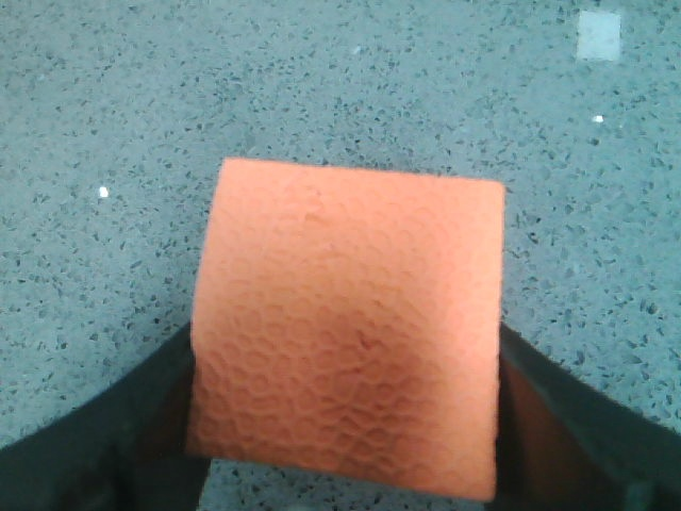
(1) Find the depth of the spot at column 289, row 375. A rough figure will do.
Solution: Around 96 mm
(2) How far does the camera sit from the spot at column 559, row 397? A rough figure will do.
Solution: Around 80 mm
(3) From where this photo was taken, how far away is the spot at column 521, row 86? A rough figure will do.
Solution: Around 185 mm
